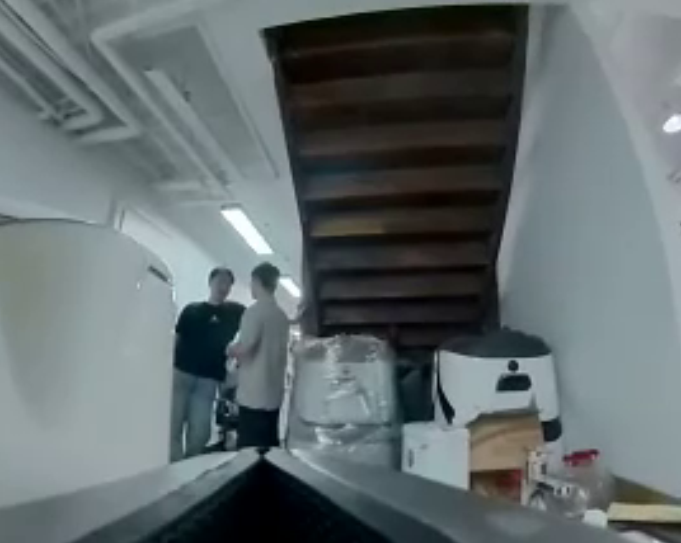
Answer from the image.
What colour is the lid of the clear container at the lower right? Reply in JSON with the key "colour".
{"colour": "red"}
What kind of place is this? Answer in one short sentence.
It is an indoor space with white walls, where things are stored beneath a staircase.
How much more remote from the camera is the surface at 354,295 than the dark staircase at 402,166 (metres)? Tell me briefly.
Something like 0.57 meters.
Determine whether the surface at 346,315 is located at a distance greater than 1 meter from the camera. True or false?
True
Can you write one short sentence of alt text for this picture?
Two people stand together near a staircase, with a plastic-wrapped object and boxes close by.
